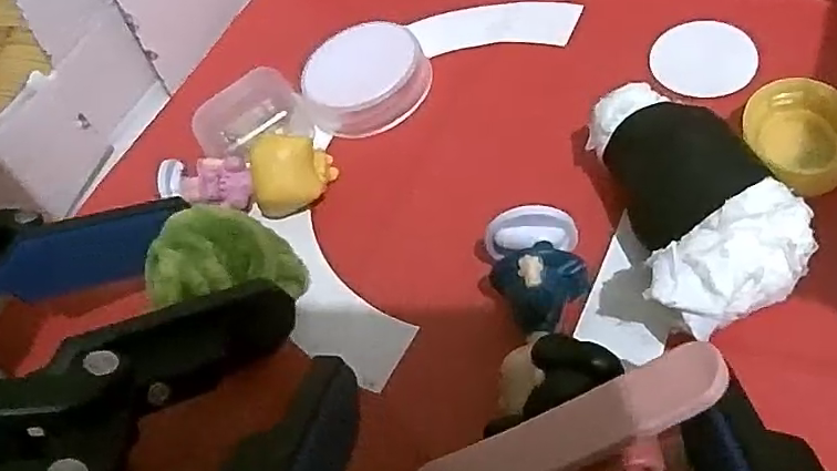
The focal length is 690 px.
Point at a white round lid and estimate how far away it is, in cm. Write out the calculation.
Position in the image: (357, 68)
Edges: (308, 99), (411, 33)
Span in the image = √((411 − 308)² + (99 − 33)²) = 122 px
Real span ≈ 3.7 cm
Depth = focal length × real span / span in the image = 690 × 3.7 / 122 = 20.9 cm
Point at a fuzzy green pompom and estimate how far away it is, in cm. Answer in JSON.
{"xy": [209, 247], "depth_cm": 15.1}
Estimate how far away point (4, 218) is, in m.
0.13
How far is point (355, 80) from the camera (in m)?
0.20
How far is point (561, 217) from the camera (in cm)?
14.9
